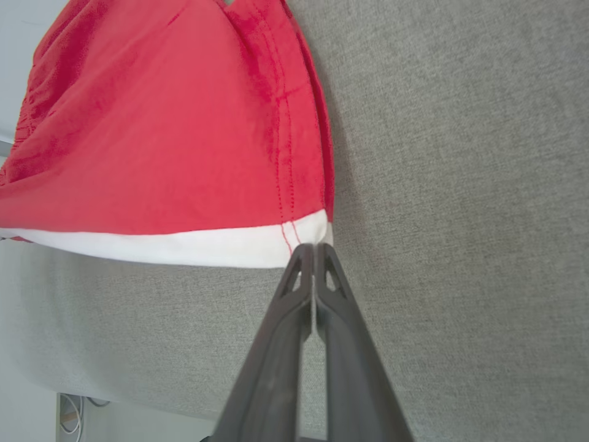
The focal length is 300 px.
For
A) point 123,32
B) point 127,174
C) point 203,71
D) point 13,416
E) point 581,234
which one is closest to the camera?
point 581,234

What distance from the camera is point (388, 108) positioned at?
126 mm

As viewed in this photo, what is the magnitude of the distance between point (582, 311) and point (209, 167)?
174 millimetres

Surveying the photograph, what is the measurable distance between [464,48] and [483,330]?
0.110 m

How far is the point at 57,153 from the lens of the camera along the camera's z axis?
24.2 centimetres

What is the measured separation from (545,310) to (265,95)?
0.152 meters

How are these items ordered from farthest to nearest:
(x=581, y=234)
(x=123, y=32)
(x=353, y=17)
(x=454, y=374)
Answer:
1. (x=123, y=32)
2. (x=353, y=17)
3. (x=454, y=374)
4. (x=581, y=234)

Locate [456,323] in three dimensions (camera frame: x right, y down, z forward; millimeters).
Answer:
(64, 41, 113)

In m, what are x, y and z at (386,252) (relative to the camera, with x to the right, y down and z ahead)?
(0.040, 0.014, 0.127)

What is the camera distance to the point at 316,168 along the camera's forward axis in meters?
0.133

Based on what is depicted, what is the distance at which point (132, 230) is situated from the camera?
0.193 m

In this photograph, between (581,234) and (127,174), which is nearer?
(581,234)

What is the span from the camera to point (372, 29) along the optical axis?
13.3 centimetres

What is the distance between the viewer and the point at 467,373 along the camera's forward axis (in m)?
0.112

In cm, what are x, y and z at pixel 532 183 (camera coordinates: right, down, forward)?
(8.4, -1.3, 9.8)

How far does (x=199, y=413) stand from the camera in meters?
0.202

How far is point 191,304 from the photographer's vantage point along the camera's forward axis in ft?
0.633

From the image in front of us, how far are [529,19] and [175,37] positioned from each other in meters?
0.188

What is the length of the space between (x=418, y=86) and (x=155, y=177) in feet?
0.507

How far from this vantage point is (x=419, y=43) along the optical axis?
0.393 feet

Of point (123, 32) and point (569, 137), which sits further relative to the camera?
point (123, 32)

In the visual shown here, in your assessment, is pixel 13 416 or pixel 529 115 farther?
pixel 13 416
